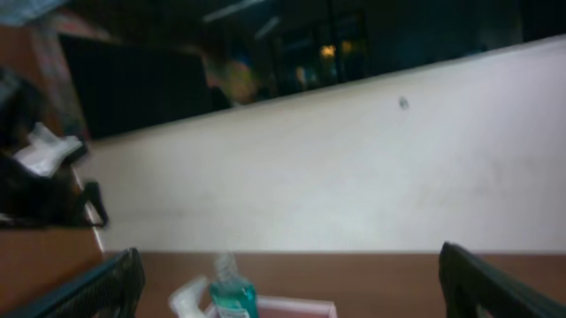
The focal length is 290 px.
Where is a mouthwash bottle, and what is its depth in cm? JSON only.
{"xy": [233, 291], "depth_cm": 40.9}
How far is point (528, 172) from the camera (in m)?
0.527
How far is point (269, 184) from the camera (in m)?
0.729
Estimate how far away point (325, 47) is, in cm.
68.5
